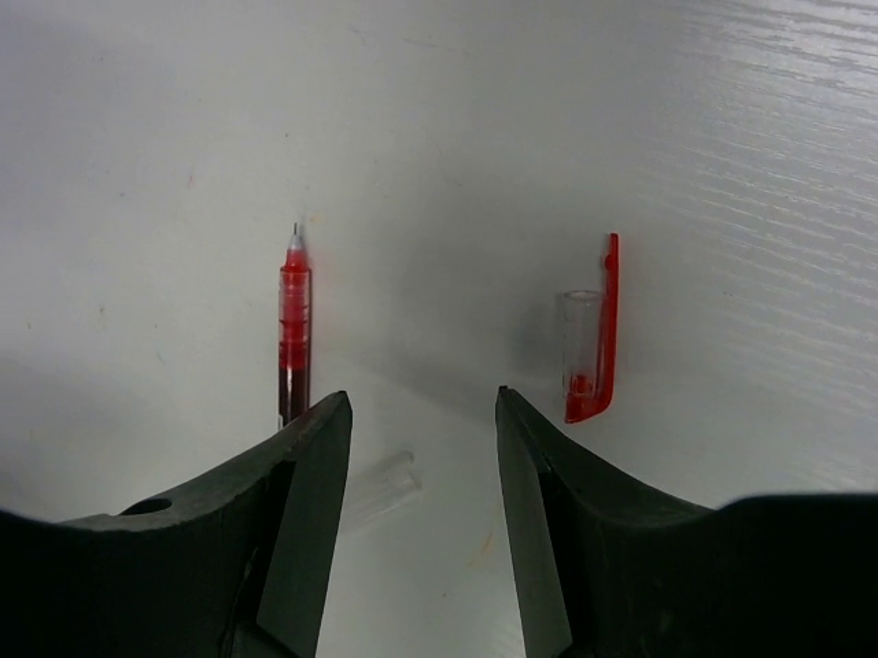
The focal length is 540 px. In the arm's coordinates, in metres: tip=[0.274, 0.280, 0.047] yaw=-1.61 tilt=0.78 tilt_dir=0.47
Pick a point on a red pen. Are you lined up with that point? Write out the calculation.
Red pen: at (294, 343)
Where the gripper would land if it went straight down: (450, 384)
Error right in the picture: about -0.054 m
Error up in the picture: about 0.009 m
Picture right, in the arm's axes = (cos(yaw), sin(yaw)) = (cos(-1.61), sin(-1.61)) = (-0.039, -0.999)
Picture up, in the arm's axes = (-sin(yaw), cos(yaw)) = (0.999, -0.039)
Move = error right * picture right + error up * picture up = -0.054 * (-0.039, -0.999) + 0.009 * (0.999, -0.039) = (0.011, 0.054) m
New position = tip + move = (0.274, 0.280) + (0.011, 0.054) = (0.285, 0.334) m
Length of the move = sqrt(0.011^2 + 0.054^2) = 0.055 m
Lined up (within 0.02 m)? 0.055 >= 0.02, so no
